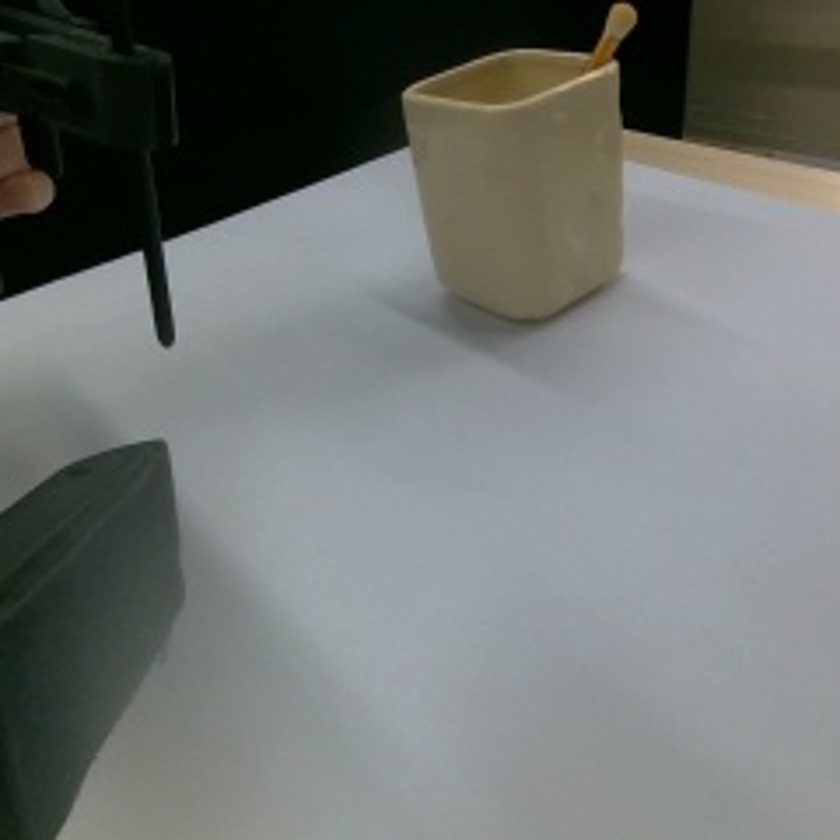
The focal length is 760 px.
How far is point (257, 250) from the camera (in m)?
0.52
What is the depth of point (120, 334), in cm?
45.0
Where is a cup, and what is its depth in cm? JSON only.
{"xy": [523, 180], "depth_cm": 33.2}
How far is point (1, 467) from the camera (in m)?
0.36
